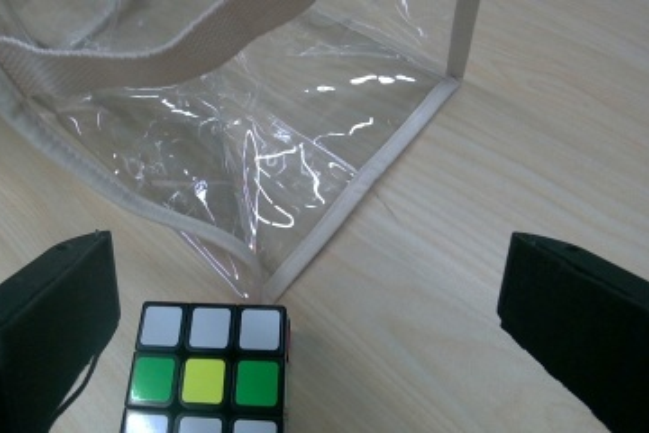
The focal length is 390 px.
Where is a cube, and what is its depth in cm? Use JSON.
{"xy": [206, 374], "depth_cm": 13.8}
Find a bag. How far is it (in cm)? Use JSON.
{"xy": [249, 134], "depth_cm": 25.0}
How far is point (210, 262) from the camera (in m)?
0.22
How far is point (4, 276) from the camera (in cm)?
22.3
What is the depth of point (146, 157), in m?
0.25
